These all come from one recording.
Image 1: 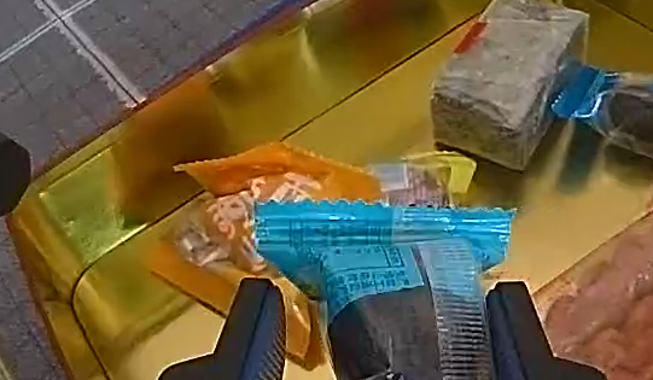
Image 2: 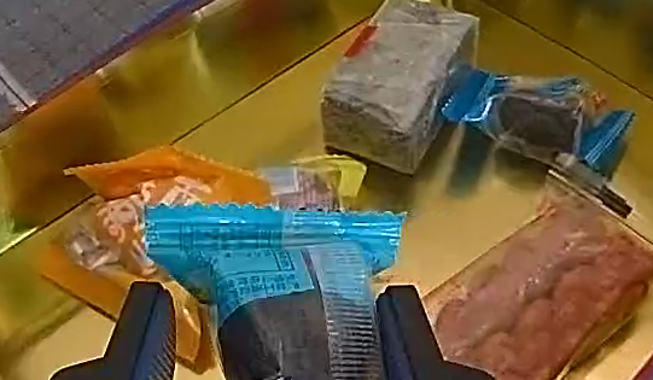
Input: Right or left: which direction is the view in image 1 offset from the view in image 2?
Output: left
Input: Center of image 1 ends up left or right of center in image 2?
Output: left
